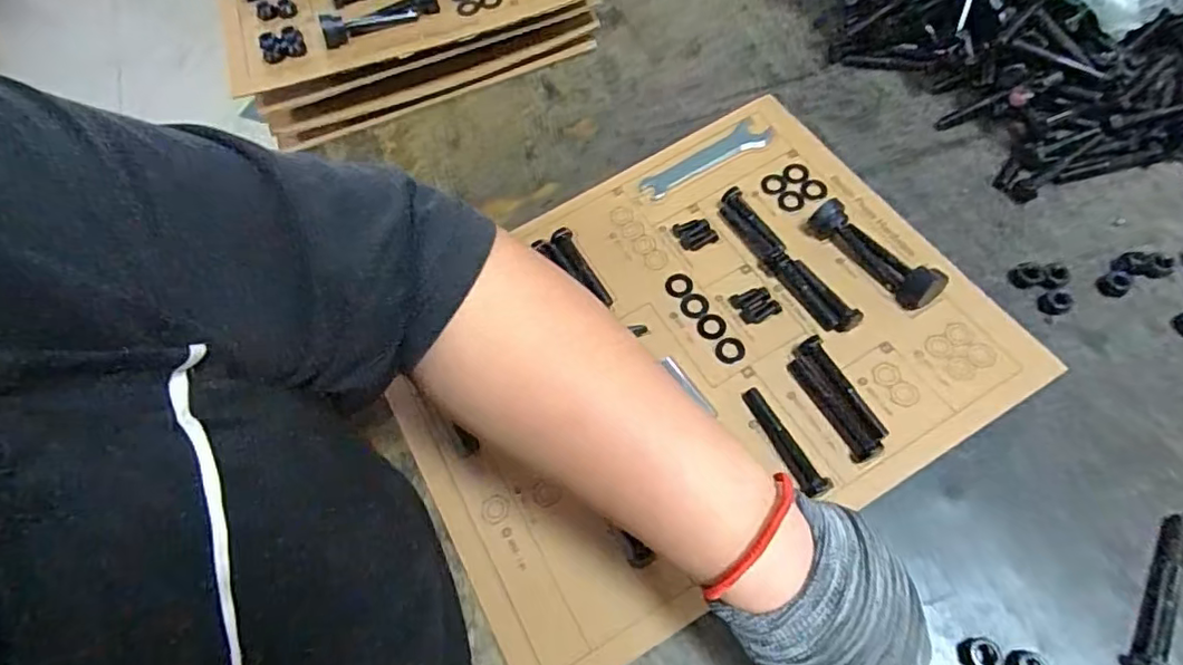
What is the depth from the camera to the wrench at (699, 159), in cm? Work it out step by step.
Edges: (640, 191), (770, 127)
Physical span across the view ≈ 11.5 cm
Apparent span = √((770 − 640)² + (191 − 127)²) = 145 px
Focal length ≈ 640 px
Distance = focal length × physical span / apparent span = 640 × 11.5 / 145 = 50.8 cm
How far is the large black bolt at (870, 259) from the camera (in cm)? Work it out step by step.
Edges: (817, 207), (933, 300)
Physical span across the view ≈ 10.3 cm
Apparent span = √((933 − 817)² + (300 − 207)²) = 149 px
Distance = focal length × physical span / apparent span = 640 × 10.3 / 149 = 44.2 cm
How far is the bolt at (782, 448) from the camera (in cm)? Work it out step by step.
Edges: (742, 393), (822, 494)
Physical span across the view ≈ 7.9 cm
Apparent span = √((822 − 742)² + (494 − 393)²) = 129 px
Distance = focal length × physical span / apparent span = 640 × 7.9 / 129 = 39.2 cm
